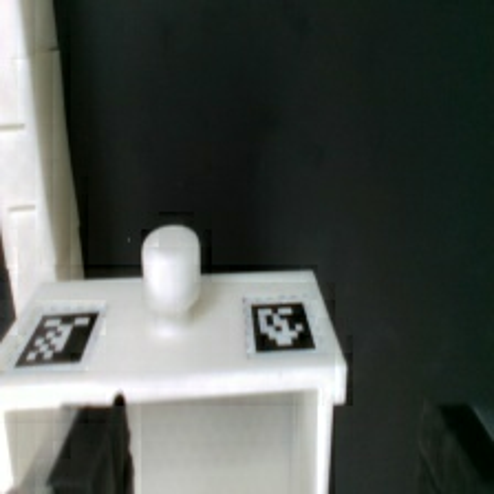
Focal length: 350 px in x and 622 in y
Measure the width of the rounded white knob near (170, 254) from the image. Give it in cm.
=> 1.8
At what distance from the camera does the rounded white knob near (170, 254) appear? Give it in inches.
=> 4.4
